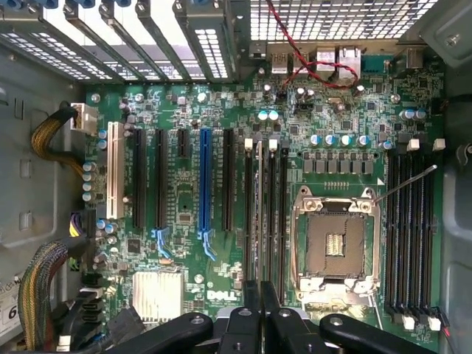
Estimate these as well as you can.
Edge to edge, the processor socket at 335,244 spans 8 cm.
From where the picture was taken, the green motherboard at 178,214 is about 27 cm away.
